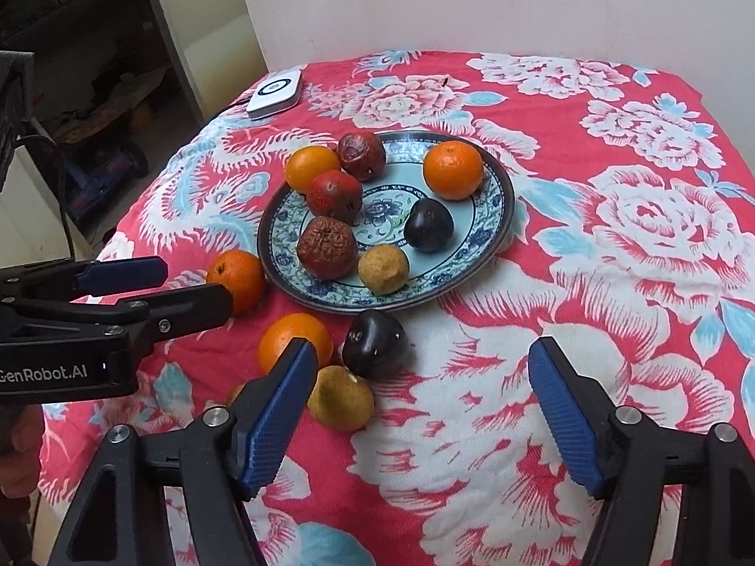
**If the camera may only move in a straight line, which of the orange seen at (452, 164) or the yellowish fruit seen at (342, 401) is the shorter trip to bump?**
The yellowish fruit

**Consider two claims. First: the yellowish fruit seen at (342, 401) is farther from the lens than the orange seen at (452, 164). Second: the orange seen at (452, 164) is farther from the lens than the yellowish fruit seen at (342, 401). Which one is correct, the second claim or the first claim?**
The second claim

